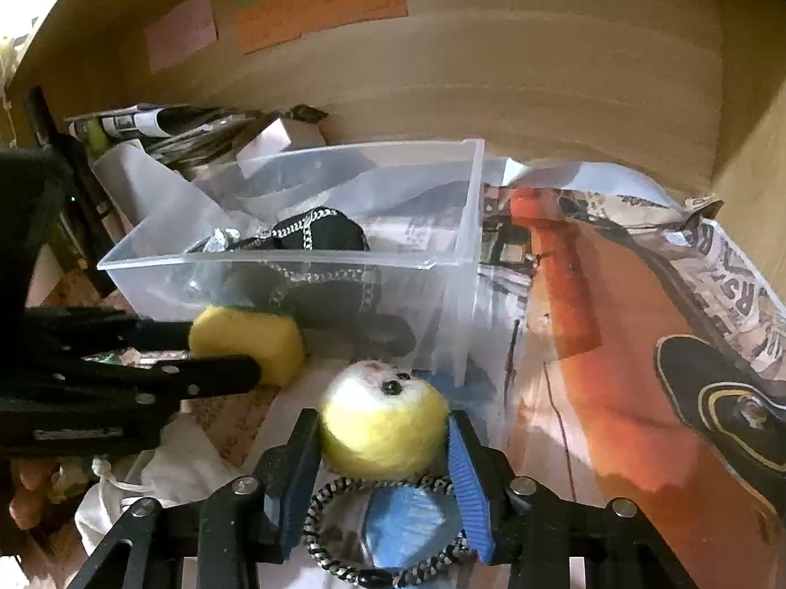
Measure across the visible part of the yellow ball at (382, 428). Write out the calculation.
Actual size ≈ 3.9 cm
Edge pixels: (376, 479), (390, 367)
Apparent size = √((390 - 376)² + (479 - 367)²) = 113 px
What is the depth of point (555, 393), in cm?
15.6
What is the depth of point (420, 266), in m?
0.12
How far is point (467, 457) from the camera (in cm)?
9.1
